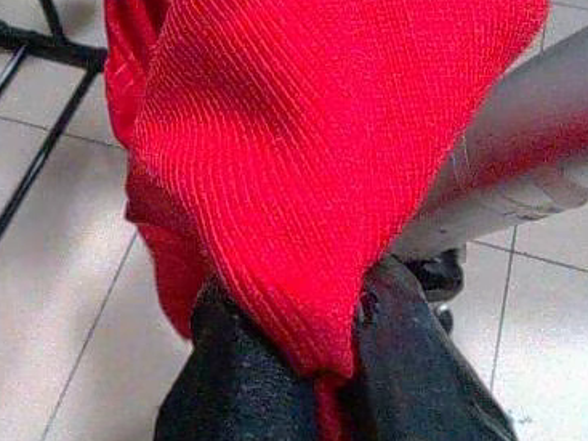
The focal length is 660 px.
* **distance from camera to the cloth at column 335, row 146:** 7.2 cm.
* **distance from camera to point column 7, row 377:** 82.8 cm.
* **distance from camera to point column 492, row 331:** 85.4 cm.
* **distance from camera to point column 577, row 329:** 86.4 cm.
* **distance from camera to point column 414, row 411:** 5.9 cm.
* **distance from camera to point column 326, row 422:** 6.3 cm.
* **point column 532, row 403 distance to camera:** 81.8 cm.
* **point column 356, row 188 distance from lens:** 7.2 cm.
